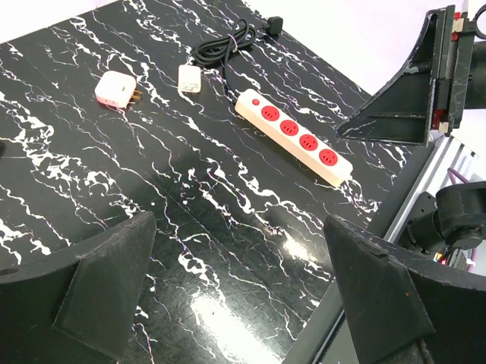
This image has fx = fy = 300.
The small beige cube located at [191, 78] sits 0.557 m from the camera.
The spot at pixel [307, 87] is at a depth of 0.656 m.
The depth at the spot at pixel [214, 342] is 0.388 m.
The camera is separated from the spot at pixel [338, 165] by 0.535 m.
The distance separating the spot at pixel [405, 345] and the small beige cube located at [191, 78] is roughly 0.556 m.
The distance from the camera to the spot at pixel [129, 352] is 0.361 m.
Judging by eye, the spot at pixel [405, 324] is 0.078 m from the camera.
